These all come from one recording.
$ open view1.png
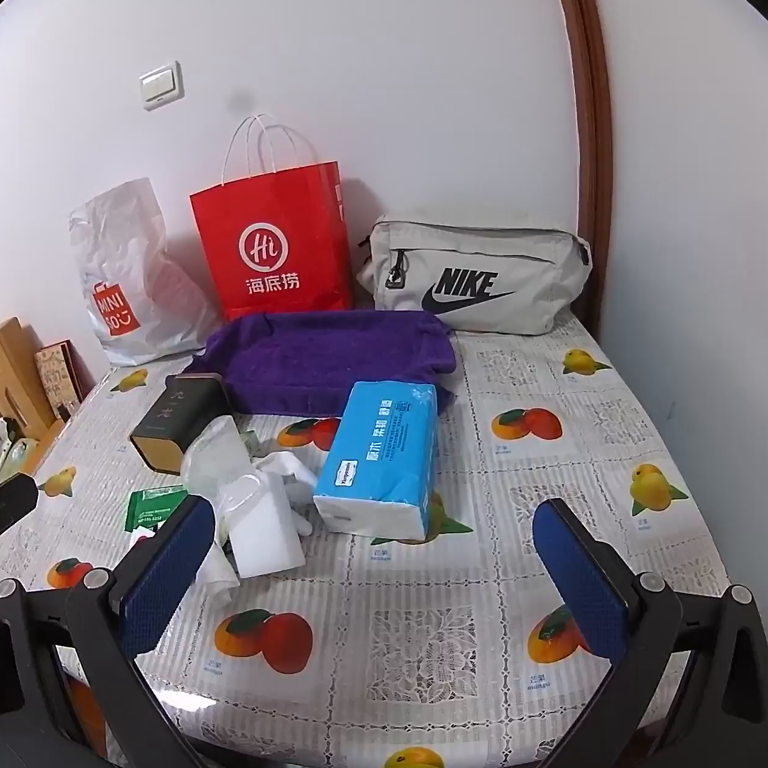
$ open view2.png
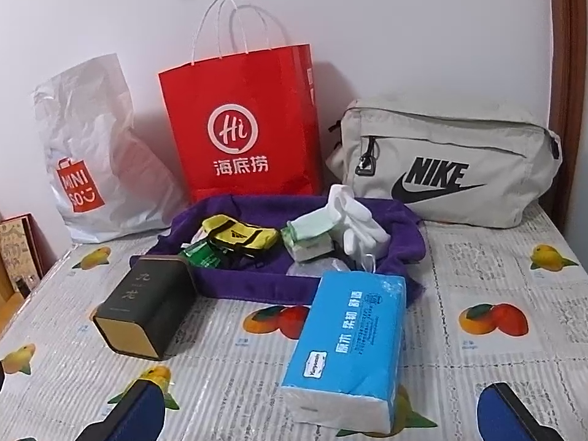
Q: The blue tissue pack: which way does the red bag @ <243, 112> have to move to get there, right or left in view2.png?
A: right
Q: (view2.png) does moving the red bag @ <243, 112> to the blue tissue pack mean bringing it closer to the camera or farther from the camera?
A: closer
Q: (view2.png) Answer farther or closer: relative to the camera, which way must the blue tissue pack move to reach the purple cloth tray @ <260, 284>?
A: farther
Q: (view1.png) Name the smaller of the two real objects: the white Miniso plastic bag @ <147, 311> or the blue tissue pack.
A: the blue tissue pack
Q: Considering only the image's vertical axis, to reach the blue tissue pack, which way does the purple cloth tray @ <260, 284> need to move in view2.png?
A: down
